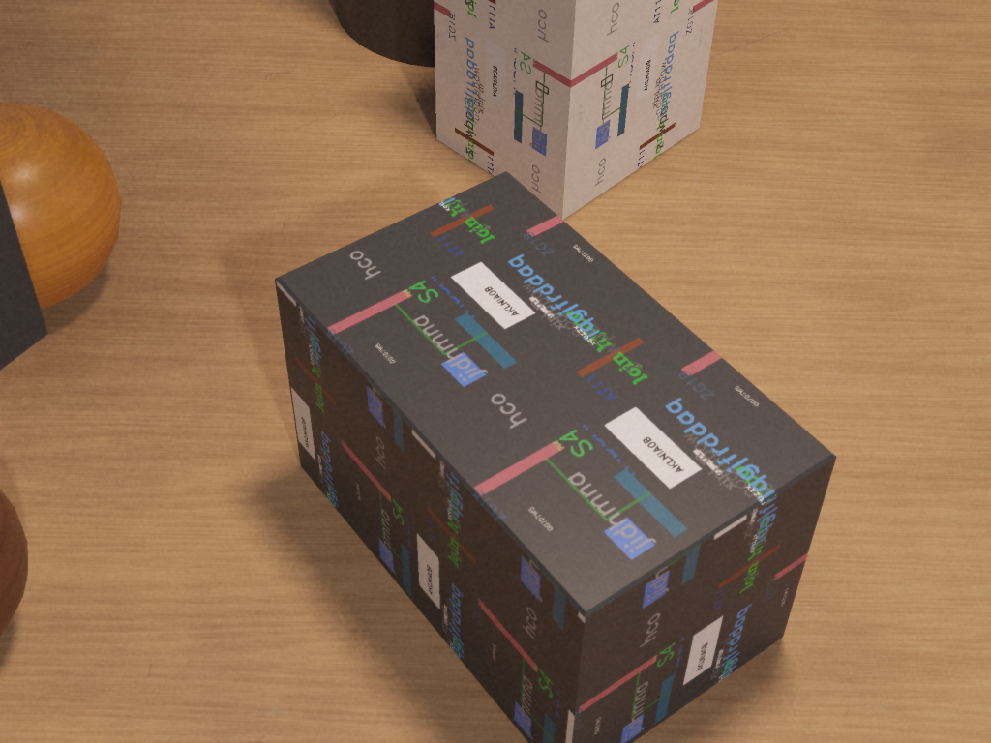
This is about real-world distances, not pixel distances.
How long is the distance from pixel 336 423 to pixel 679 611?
0.327 ft

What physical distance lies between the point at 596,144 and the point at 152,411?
0.16m

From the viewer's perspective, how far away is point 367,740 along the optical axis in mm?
338

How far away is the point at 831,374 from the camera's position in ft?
1.38

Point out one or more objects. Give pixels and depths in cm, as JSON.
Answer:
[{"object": "box", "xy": [549, 462], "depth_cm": 30.3}]

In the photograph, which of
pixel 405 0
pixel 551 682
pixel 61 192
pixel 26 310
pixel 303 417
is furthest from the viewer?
pixel 405 0

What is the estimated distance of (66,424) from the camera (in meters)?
0.41

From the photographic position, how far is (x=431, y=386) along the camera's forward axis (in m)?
0.32

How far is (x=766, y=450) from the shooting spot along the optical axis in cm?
30.6

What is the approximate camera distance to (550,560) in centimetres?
28.5

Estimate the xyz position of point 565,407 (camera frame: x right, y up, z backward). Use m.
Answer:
(0.016, -0.008, -0.313)

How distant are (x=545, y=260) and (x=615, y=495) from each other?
73 mm

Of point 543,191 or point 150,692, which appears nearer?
point 150,692

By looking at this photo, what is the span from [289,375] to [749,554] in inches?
5.05

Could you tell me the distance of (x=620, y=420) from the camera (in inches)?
12.25

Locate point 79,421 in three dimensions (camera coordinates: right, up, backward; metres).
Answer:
(-0.119, -0.014, -0.405)

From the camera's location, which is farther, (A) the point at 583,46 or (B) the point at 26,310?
(A) the point at 583,46

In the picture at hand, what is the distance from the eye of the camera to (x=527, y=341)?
12.88 inches
